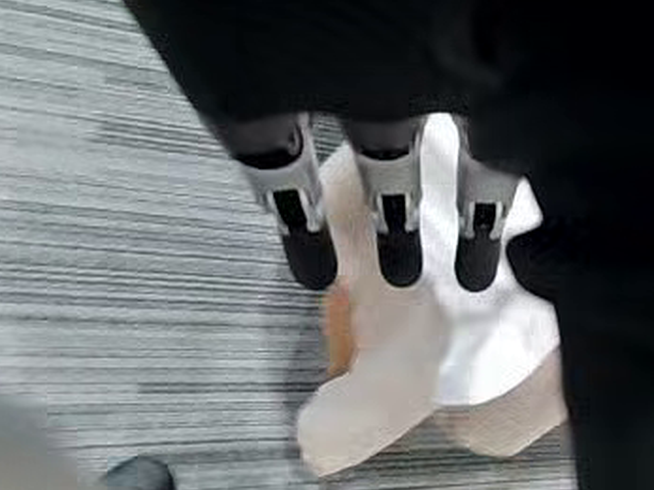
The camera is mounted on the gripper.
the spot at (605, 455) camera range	2.6 inches
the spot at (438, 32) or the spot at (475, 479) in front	the spot at (438, 32)
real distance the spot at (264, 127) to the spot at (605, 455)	3.2 inches
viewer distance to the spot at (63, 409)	21.2 inches
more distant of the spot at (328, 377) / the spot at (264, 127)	the spot at (328, 377)
